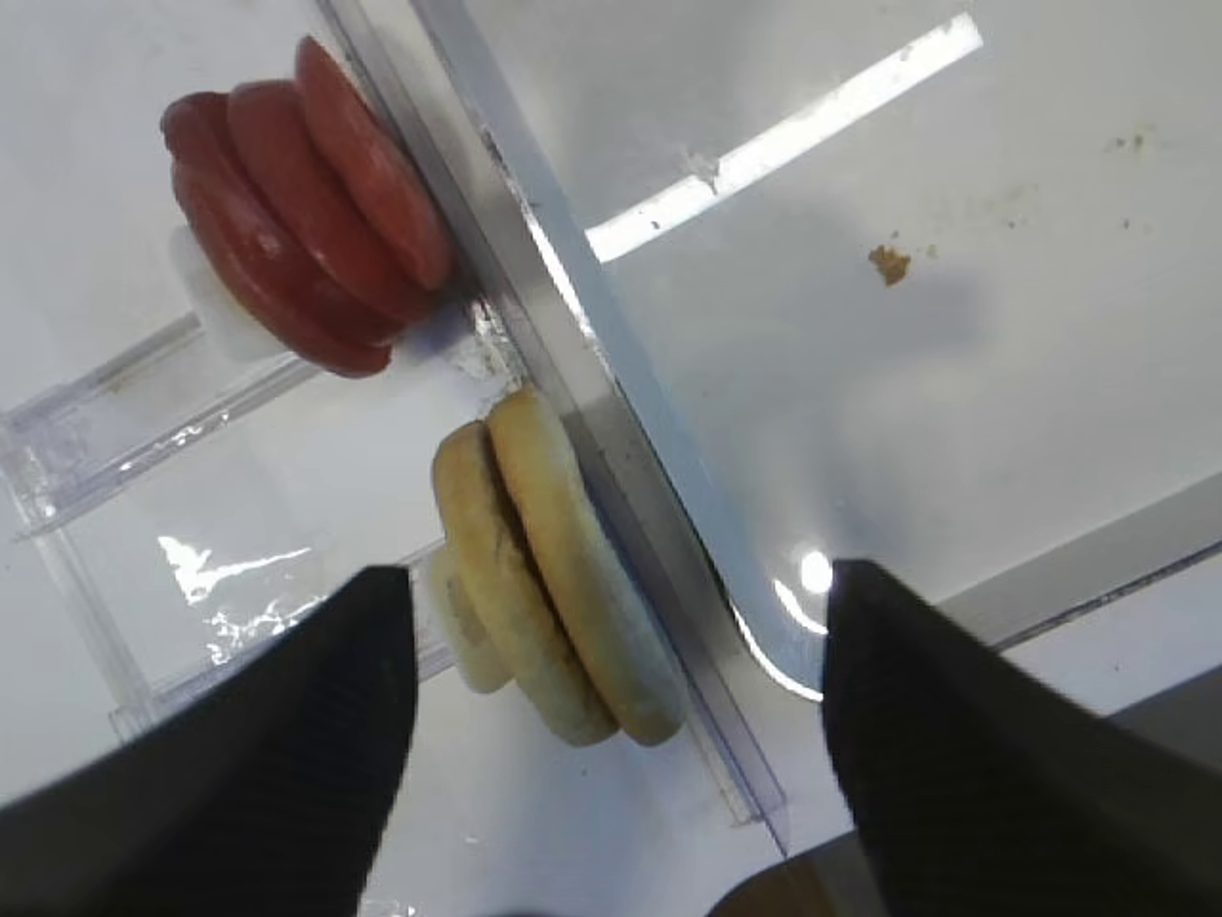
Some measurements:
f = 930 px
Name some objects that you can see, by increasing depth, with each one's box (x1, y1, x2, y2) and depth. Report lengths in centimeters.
1. red sausage: [296, 36, 453, 290]; 21.0 cm
2. red sausage: [162, 94, 395, 374]; 23.3 cm
3. red sausage: [227, 80, 430, 327]; 23.9 cm
4. white tray: [414, 0, 1222, 695]; 26.8 cm
5. brown crumb: [869, 245, 911, 287]; 26.9 cm

